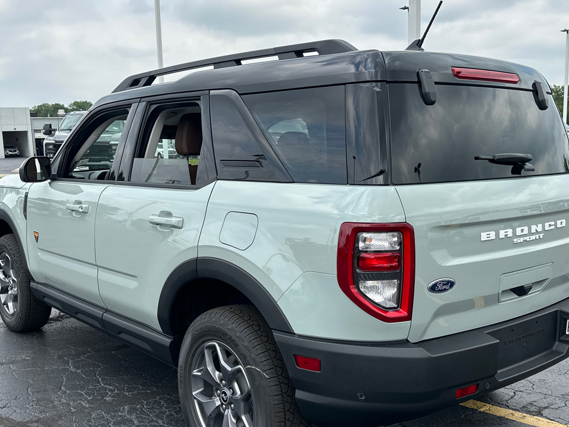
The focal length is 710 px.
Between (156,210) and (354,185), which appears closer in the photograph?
(354,185)

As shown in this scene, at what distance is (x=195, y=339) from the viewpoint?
11.3ft

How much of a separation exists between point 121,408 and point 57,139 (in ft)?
67.5

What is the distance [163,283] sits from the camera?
367cm

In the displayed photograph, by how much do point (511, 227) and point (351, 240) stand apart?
869 mm

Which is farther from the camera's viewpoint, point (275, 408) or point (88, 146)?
point (88, 146)

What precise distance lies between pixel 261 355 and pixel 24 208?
9.75ft

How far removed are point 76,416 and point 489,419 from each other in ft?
7.89

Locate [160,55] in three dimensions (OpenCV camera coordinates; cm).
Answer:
(-519, -657, 2983)

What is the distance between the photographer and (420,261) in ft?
9.20

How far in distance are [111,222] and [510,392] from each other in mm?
2719

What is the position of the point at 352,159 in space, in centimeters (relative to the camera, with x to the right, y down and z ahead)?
(28, -22, 291)

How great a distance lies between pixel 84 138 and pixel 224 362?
7.16ft

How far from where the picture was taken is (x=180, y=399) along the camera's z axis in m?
3.78

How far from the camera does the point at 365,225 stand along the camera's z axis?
275 centimetres

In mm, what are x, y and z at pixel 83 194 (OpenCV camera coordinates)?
(-1283, -124, 4514)

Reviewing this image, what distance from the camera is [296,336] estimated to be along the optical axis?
2946 mm

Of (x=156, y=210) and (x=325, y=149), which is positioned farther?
(x=156, y=210)

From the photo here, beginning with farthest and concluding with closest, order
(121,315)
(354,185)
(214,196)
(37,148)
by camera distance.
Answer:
(37,148) > (121,315) > (214,196) > (354,185)

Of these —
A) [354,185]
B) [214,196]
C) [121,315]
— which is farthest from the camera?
[121,315]

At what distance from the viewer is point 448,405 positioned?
2958 millimetres

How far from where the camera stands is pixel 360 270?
109 inches

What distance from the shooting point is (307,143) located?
10.2 feet
